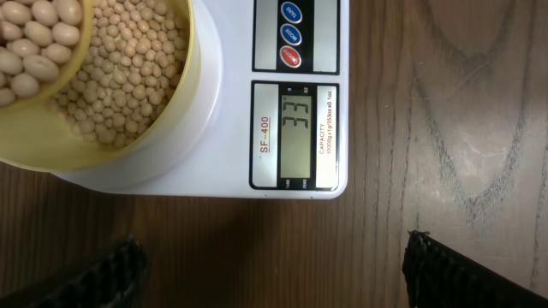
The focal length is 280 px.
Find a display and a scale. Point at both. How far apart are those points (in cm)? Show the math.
Display: pixel (295, 103), depth ≈ 17.6 cm
Scale: pixel (255, 144), depth ≈ 17.4 cm
Gap in the image plane ≈ 3.6 cm
Depth gap = 17.6 - 17.4 = 0.2 cm
Straight-line distance = √(gap in the image plane² + depth gap²) = √(3.6² + 0.2²) = 3.6 cm
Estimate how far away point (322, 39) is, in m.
0.18
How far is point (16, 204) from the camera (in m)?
0.21
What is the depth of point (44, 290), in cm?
6.1
